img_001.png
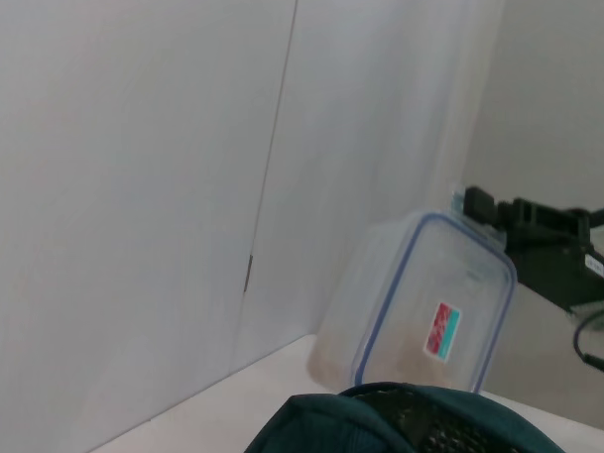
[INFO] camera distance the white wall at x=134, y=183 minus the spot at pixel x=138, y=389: -7.4 cm
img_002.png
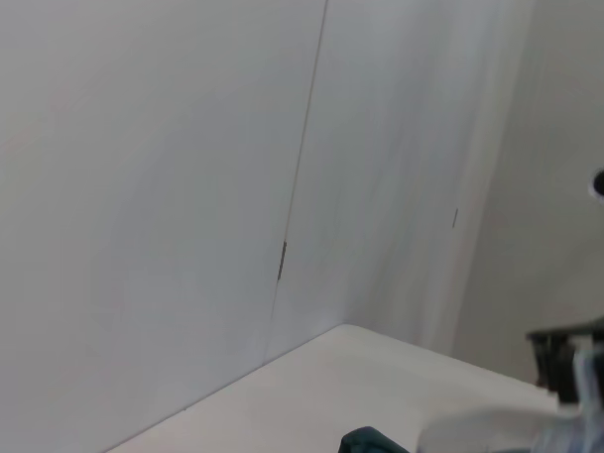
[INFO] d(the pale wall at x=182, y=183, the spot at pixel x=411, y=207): 60.6 cm
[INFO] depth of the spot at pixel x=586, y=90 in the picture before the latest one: 152.0 cm
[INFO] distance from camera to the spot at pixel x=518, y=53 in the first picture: 158.7 cm
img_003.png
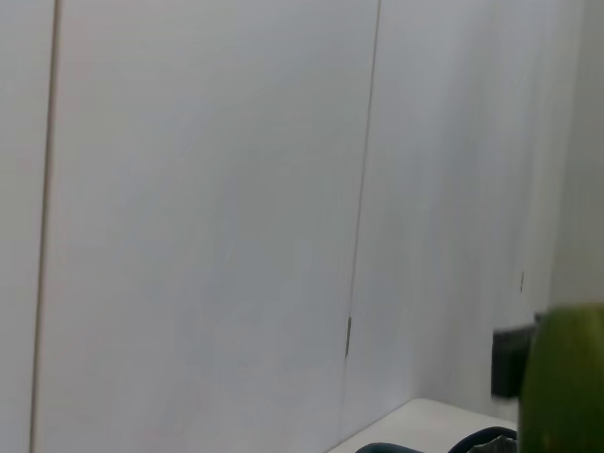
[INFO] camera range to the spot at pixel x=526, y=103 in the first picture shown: 158.5 cm
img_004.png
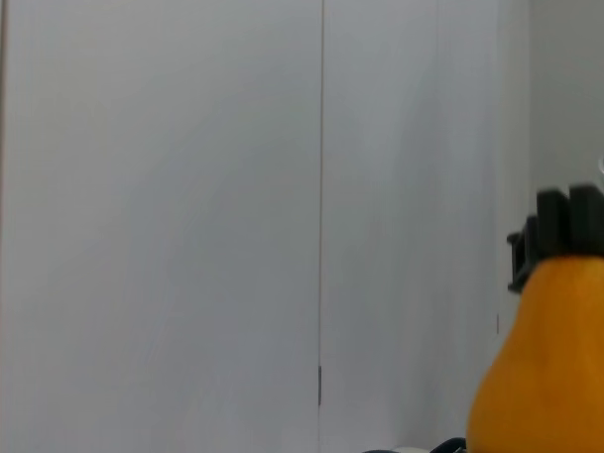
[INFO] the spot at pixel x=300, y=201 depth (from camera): 63.0 cm
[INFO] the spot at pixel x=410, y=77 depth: 88.8 cm
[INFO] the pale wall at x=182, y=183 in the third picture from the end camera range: 46.6 cm
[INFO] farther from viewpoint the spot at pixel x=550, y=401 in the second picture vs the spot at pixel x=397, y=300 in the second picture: the spot at pixel x=397, y=300 in the second picture
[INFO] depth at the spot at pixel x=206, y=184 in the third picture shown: 44.2 cm
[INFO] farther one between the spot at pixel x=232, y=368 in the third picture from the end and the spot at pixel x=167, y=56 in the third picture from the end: the spot at pixel x=232, y=368 in the third picture from the end
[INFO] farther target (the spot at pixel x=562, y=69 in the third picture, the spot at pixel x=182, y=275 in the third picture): the spot at pixel x=562, y=69 in the third picture
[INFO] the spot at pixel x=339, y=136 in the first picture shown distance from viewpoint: 79.8 cm
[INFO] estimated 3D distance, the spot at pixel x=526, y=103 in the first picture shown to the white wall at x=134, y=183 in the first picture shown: 135.9 cm
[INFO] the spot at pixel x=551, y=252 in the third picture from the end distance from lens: 157.3 cm
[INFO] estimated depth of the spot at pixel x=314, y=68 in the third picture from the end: 60.7 cm
